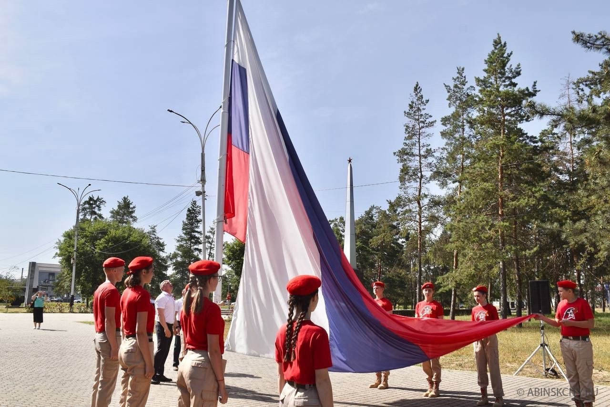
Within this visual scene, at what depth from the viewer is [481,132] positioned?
32.2 metres

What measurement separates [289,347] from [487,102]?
1196 inches

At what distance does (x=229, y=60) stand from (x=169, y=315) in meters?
5.61

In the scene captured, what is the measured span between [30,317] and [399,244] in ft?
159

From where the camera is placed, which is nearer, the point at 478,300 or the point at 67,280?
the point at 478,300

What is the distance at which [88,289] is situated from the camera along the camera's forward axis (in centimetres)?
5656

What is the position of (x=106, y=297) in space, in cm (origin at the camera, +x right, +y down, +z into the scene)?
(-253, 120, 594)

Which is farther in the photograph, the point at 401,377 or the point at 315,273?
the point at 401,377

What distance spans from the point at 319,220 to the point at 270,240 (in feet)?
2.64

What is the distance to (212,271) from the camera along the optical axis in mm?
4531

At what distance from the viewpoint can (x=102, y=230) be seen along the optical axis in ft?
196

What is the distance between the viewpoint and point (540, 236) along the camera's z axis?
31312 mm

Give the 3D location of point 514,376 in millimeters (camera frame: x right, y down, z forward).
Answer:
(4918, 4053, 10922)

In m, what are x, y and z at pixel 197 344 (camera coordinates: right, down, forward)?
(-0.99, 1.30, 4.31)

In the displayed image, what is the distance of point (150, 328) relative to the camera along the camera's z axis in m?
5.85

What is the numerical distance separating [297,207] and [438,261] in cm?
3281

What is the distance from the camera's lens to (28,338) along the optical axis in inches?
735

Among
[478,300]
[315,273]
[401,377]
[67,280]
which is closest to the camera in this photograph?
[315,273]

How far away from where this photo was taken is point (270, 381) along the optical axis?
10.5 meters

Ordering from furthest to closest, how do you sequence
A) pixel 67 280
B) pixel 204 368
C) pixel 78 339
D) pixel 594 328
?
pixel 67 280 → pixel 594 328 → pixel 78 339 → pixel 204 368

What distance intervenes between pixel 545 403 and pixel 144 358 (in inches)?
269

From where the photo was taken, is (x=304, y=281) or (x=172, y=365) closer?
(x=304, y=281)

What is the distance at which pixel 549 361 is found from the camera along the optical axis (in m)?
12.4
